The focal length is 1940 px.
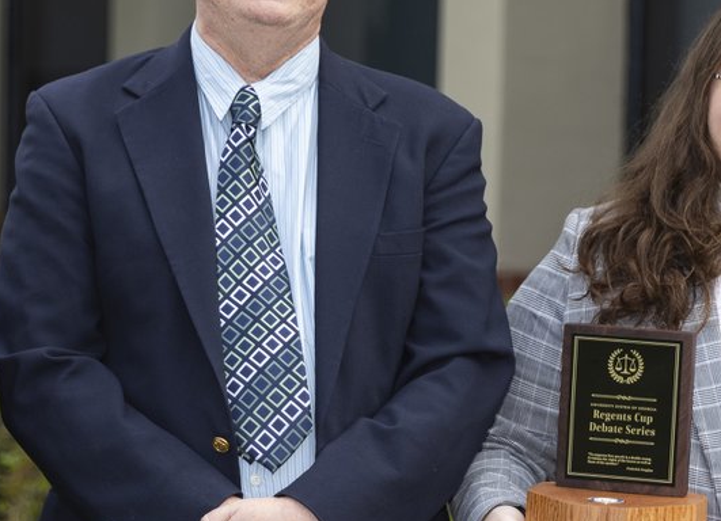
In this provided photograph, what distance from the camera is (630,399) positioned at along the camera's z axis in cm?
312

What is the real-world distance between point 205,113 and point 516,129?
6.59 metres

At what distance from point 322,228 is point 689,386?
64cm

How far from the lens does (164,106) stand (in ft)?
10.8

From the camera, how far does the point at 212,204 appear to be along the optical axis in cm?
323

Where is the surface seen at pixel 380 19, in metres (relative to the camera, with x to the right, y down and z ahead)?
(0.12, -1.42, 11.54)

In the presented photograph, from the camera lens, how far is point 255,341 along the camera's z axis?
3.15 m

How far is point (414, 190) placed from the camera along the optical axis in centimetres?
329

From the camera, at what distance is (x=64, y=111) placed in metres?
3.27

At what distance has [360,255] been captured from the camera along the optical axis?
3195 mm

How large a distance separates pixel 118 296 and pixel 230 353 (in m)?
0.21

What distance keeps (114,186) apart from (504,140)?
6700mm

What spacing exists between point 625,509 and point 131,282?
0.87 meters

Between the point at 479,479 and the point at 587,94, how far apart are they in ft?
22.6

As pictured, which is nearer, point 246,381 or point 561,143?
point 246,381

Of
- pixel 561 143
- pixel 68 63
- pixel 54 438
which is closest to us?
pixel 54 438

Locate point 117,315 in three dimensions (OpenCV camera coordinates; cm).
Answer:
(-40, 9, 318)

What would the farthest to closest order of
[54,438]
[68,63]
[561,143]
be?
[68,63] > [561,143] > [54,438]

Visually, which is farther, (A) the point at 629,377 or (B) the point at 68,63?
(B) the point at 68,63

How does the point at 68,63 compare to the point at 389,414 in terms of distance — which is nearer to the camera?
the point at 389,414

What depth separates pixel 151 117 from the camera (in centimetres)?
327

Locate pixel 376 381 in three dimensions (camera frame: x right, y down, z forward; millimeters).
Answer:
(27, 200, 3193)

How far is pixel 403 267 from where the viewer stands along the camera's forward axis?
10.6 feet
